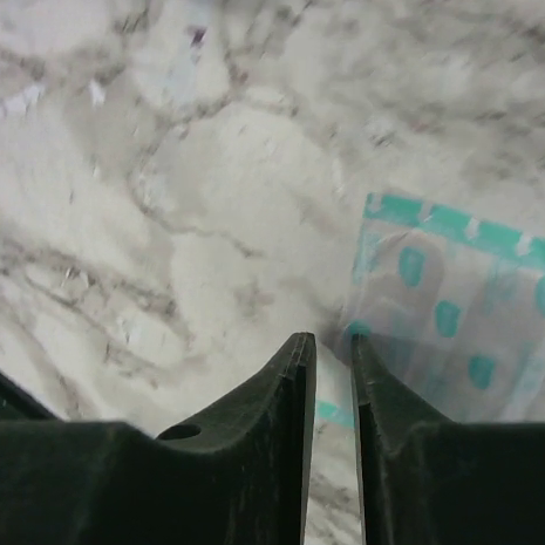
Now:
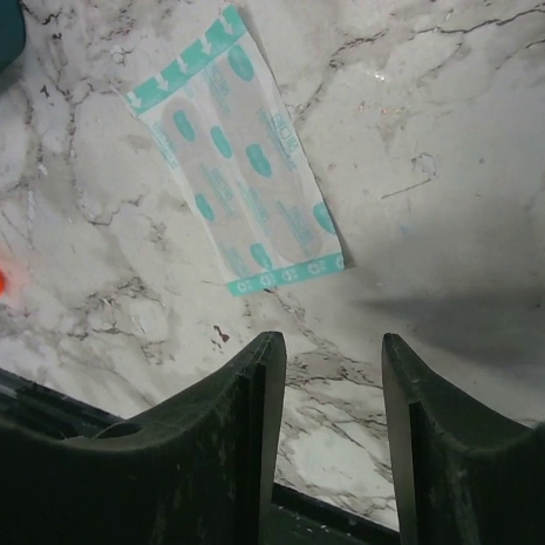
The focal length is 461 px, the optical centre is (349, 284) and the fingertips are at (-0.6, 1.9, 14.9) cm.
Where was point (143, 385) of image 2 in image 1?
[73, 371]
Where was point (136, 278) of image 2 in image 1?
[169, 299]
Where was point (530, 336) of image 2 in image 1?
out of view
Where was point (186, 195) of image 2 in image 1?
[347, 313]
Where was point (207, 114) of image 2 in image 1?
[457, 290]
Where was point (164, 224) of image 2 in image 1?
[274, 299]
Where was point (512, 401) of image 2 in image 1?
out of view
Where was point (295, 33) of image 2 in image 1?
out of view
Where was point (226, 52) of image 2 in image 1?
[542, 274]
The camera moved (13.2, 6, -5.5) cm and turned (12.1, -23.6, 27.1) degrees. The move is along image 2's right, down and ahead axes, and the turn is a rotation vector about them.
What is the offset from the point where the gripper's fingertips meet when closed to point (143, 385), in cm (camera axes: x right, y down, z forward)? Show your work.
Match in image 1: (73, 371)
Lens distortion: small
With the camera's turn undone = (73, 371) rotated by (-12.1, 23.6, -27.1) degrees = (358, 529)
Disparity in x = 358 - 143 = 215 px
Pixels from centre = 358 - 349 = 9 px
Depth = (focal length × move right - pixels from centre × move ahead) / disparity = (461 × 13.2 - 9 × (-5.5)) / 215 = (6085.2 - (-49.5)) / 215 = 6134.7 / 215 = 28.5 cm
Right of the camera = (x - centre x) × depth / focal length = (143 - 349) × 28.5 / 461 = -12.7 cm
Down from the camera = (y - centre y) × depth / focal length = (385 - 284) × 28.5 / 461 = 6.2 cm
From the fingertips = (right, down, depth) - fingertips = (-12.7, 6.2, 28.5) - (-0.6, 1.9, 14.9) = (-12.1, 4.3, 13.6) cm
Is that point where the fingertips would close? no
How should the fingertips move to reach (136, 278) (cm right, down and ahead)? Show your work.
Match in image 1: (169, 299)
Lens distortion: small
With the camera's turn undone = (169, 299) rotated by (-12.1, 23.6, -27.1) degrees = (407, 428)
Disparity in x = 407 - 136 = 271 px
Pixels from centre = 407 - 349 = 58 px
Depth = (focal length × move right - pixels from centre × move ahead) / disparity = (461 × 13.2 - 58 × (-5.5)) / 271 = (6085.2 - (-319)) / 271 = 6404.2 / 271 = 23.6 cm
Right of the camera = (x - centre x) × depth / focal length = (136 - 349) × 23.6 / 461 = -10.9 cm
Down from the camera = (y - centre y) × depth / focal length = (278 - 284) × 23.6 / 461 = -0.3 cm
From the fingertips = (right, down, depth) - fingertips = (-10.9, -0.3, 23.6) - (-0.6, 1.9, 14.9) = (-10.3, -2.2, 8.7) cm
Is that point where the fingertips would close? no
